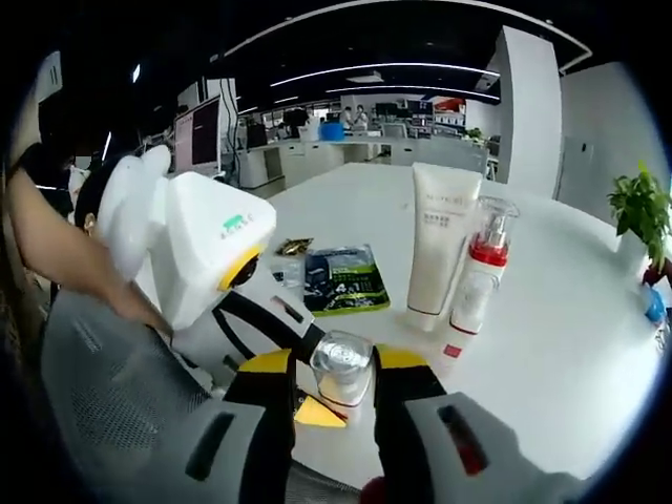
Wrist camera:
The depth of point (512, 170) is 1.8 m.
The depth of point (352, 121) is 4.8 m.
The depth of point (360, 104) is 4.7 m.
